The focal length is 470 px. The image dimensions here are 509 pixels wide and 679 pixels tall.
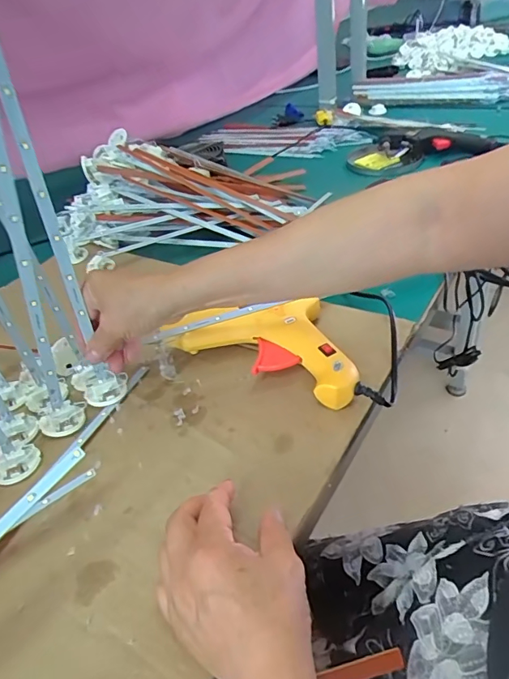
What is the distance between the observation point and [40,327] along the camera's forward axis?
0.38 metres

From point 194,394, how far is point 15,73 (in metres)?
0.73

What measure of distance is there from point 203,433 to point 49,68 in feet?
2.50

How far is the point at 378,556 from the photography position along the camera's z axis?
506 millimetres

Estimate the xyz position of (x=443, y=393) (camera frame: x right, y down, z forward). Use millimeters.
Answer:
(538, 153, 1336)

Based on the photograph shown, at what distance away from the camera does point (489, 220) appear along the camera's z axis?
0.902ft

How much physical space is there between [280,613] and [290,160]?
2.736 feet

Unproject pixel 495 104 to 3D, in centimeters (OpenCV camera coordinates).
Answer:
(53.5, -52.1, 104.3)

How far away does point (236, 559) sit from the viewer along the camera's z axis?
0.863ft

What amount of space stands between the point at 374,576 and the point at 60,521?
0.32 m

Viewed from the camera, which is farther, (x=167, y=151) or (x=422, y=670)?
(x=167, y=151)

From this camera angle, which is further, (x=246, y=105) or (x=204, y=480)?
(x=246, y=105)

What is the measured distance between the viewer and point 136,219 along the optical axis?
2.290 ft

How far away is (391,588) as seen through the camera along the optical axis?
18.18 inches

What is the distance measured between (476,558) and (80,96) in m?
0.97

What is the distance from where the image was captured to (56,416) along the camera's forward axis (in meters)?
0.42

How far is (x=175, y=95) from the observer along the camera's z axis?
44.81 inches

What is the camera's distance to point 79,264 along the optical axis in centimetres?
67.5

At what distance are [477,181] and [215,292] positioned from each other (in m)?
0.20

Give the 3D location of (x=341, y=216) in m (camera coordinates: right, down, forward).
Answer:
(0.064, -0.090, 0.345)

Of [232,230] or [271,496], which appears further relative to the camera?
[232,230]

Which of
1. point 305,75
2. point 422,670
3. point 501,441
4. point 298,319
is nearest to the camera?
point 422,670

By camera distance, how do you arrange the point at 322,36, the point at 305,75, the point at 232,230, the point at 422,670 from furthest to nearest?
the point at 305,75 > the point at 322,36 > the point at 232,230 > the point at 422,670
